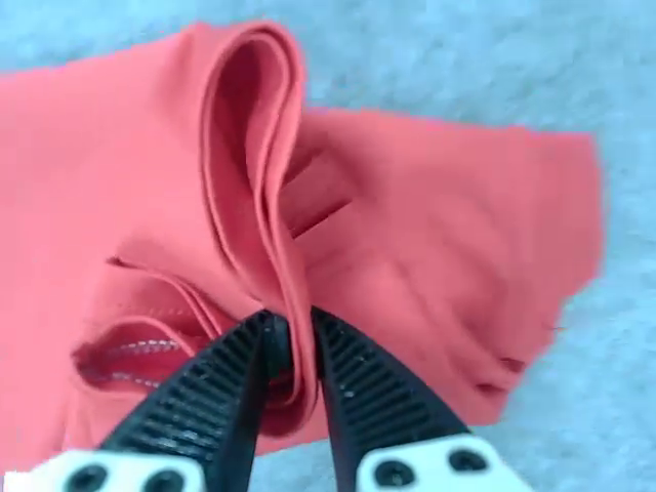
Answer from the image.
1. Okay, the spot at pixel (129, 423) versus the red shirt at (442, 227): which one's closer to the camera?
the spot at pixel (129, 423)
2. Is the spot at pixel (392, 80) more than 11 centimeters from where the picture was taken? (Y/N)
Y
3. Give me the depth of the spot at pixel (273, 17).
approximately 15.2 centimeters
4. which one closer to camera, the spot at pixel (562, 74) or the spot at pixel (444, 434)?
the spot at pixel (444, 434)
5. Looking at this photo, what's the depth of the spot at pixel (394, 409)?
approximately 8.8 centimeters
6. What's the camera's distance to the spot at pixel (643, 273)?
approximately 18.5 centimeters
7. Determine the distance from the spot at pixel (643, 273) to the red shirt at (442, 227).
approximately 10.1 centimeters
